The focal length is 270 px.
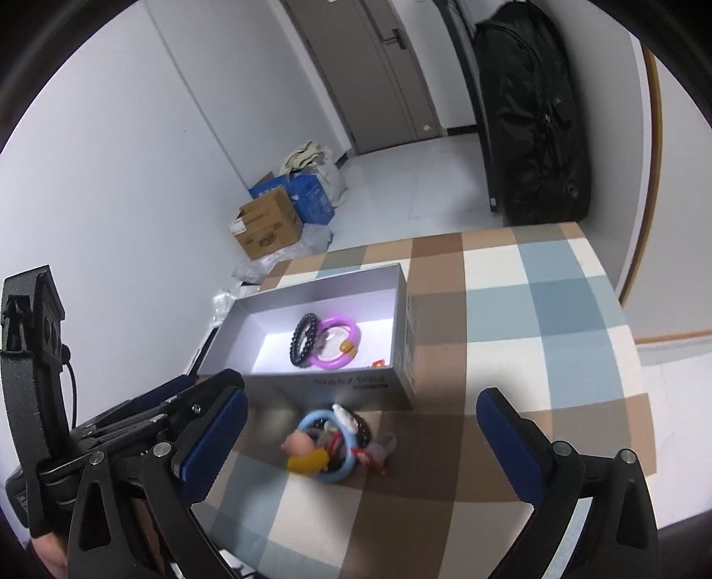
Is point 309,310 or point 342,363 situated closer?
point 342,363

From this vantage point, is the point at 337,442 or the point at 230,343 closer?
the point at 337,442

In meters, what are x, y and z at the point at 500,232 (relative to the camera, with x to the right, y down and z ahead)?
(0.163, -0.091, 0.288)

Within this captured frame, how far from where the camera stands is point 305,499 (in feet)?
0.545

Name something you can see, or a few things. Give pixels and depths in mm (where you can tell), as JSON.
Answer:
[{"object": "checkered tablecloth", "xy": [533, 312], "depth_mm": 204}, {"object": "grey box", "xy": [311, 383], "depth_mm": 179}, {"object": "purple ring bracelet", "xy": [333, 361]}, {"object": "black bead bracelet", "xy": [302, 339]}]

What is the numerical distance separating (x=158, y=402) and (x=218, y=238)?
1134 mm

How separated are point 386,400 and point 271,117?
1844 millimetres

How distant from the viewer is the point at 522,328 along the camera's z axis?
0.655 ft

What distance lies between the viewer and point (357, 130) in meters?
2.122

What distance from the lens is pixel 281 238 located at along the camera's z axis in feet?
3.695

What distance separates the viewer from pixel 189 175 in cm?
91.0

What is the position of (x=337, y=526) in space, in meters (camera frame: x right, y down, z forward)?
(-0.018, 0.149, 0.145)

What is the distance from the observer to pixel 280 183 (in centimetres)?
118.0

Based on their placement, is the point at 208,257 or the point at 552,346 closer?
the point at 552,346

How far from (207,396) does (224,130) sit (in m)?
1.471

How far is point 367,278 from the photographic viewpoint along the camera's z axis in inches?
9.06

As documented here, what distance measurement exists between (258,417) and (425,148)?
7.376ft

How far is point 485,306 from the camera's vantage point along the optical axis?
0.230 metres
